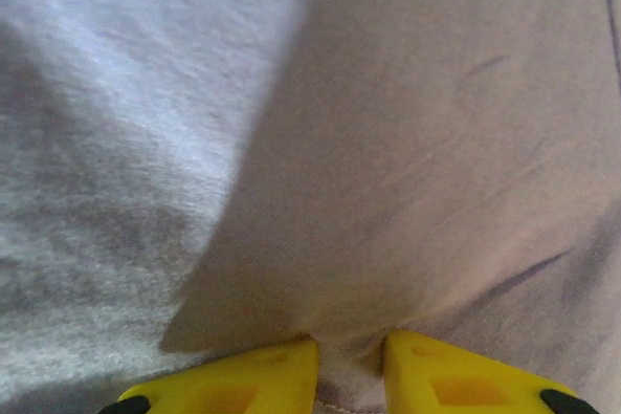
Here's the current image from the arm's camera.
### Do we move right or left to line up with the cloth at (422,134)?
right

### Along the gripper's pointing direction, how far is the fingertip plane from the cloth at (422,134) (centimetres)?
0.8 centimetres

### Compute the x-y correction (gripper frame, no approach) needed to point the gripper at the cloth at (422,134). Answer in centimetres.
right by 1.5 centimetres, then up by 4.8 centimetres

